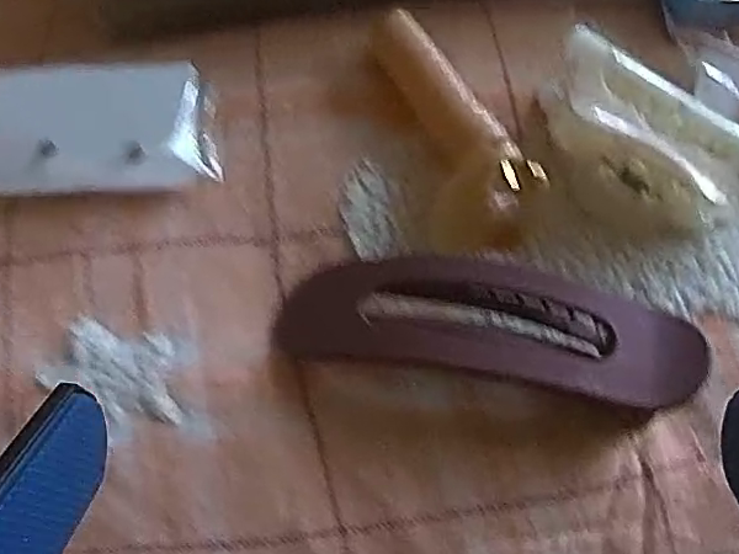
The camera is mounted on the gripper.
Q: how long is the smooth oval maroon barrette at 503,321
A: Approximately 4.2 inches.
